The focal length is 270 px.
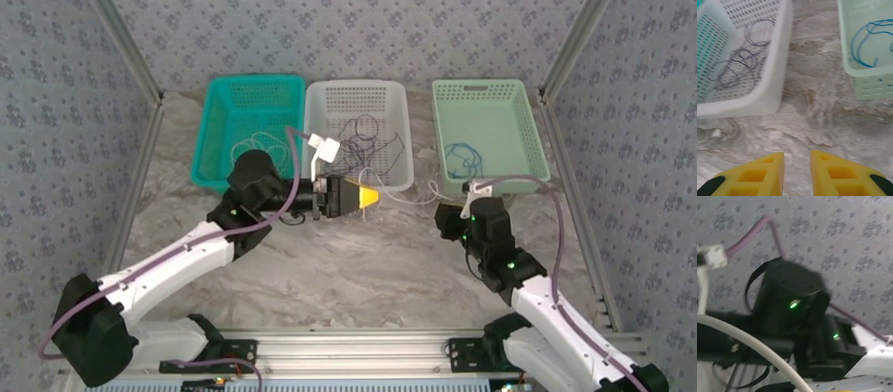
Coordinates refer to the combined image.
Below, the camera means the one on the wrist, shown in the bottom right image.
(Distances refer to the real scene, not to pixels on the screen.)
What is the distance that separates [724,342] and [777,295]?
0.256 feet

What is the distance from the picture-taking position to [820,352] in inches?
11.99

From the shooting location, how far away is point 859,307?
2.348 ft

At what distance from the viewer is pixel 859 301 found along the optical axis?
709 millimetres

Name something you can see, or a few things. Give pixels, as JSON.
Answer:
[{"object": "whitish cable", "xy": [747, 339]}]

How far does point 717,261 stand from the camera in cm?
26.5

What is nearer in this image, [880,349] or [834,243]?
[880,349]

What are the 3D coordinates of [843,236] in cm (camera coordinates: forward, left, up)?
(64.4, -11.8, 13.8)

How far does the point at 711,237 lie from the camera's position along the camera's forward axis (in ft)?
2.186

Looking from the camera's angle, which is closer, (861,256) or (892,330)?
(861,256)

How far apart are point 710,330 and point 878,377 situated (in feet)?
0.972

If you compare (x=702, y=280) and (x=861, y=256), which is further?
(x=861, y=256)

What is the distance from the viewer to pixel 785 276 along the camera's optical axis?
0.264 meters

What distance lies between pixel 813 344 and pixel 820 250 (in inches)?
15.48

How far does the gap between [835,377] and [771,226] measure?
0.426 meters

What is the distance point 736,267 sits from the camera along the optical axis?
0.692 m

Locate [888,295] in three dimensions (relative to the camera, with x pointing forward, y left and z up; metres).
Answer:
(0.697, -0.252, -0.003)

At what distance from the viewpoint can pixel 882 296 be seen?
698mm
